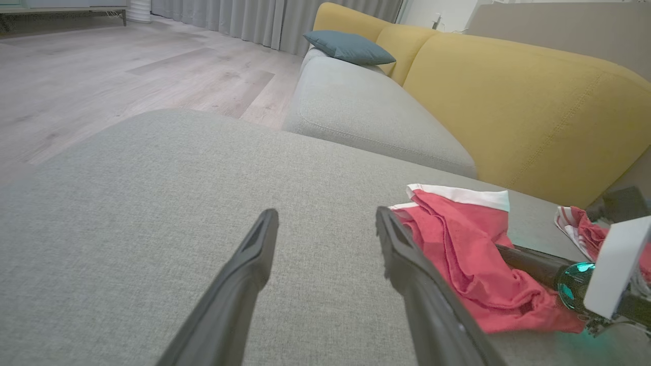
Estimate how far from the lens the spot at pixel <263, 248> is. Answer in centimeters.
The depth is 8.4 centimeters.

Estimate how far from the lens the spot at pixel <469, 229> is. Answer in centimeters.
The depth is 24.5 centimeters.

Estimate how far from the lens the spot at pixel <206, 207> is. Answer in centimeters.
The depth is 23.6 centimeters.

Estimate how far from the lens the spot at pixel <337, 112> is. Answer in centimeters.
The depth is 65.5 centimeters.

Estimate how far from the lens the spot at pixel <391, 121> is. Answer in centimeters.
The depth is 69.4 centimeters.

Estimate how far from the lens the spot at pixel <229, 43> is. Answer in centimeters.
The depth is 279.7 centimeters.

